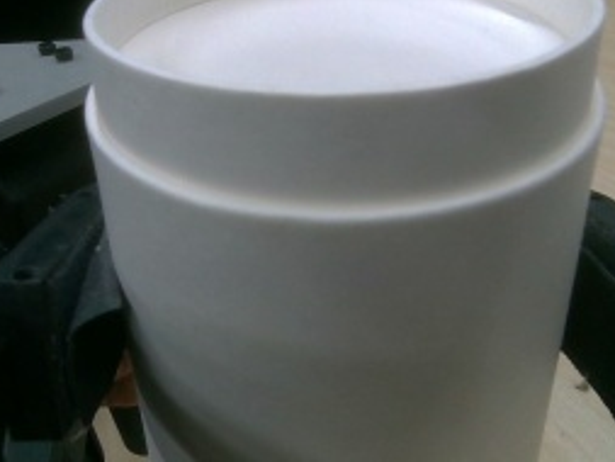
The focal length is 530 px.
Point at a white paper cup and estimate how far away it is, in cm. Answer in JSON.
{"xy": [343, 105], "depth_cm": 4.4}
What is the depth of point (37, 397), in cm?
6.6
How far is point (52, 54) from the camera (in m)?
0.132
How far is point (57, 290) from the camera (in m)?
0.064
